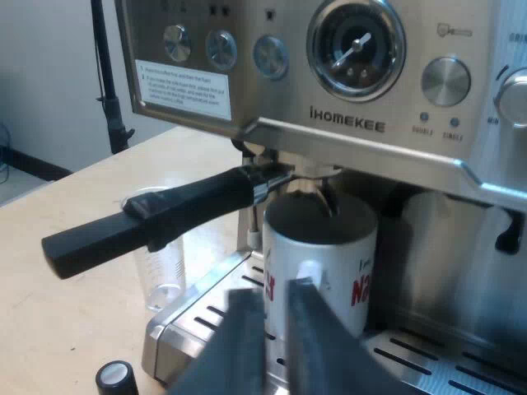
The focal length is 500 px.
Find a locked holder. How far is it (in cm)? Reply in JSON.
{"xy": [165, 218], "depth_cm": 27.2}
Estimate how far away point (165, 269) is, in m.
0.469
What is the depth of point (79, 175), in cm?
75.2
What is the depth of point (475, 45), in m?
0.198
